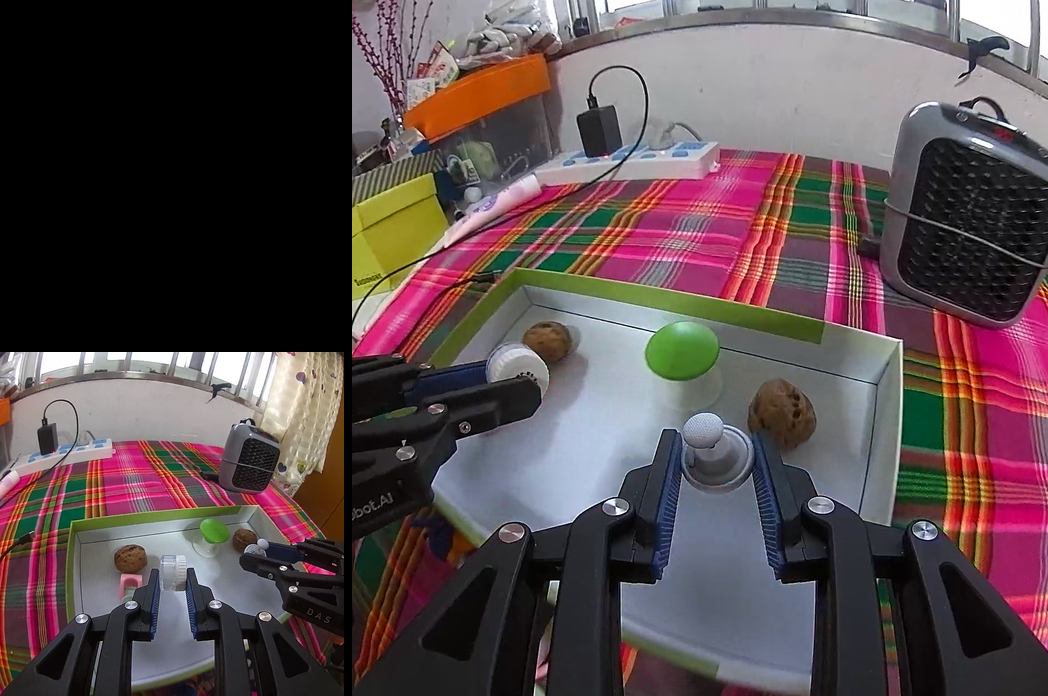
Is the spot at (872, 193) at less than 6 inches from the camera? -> no
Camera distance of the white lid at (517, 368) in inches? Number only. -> 5.4
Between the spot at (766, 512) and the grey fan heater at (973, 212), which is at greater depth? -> grey fan heater at (973, 212)
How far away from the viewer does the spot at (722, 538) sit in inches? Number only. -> 5.0
